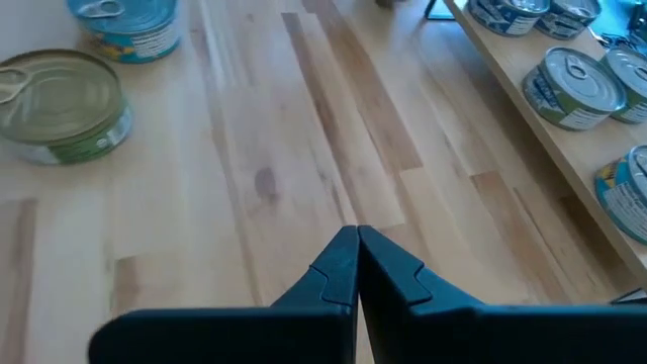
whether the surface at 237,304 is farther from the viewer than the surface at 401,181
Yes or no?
No
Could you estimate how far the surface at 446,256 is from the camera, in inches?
10.9in
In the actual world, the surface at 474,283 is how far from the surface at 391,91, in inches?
8.3in
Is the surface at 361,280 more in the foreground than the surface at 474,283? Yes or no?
Yes
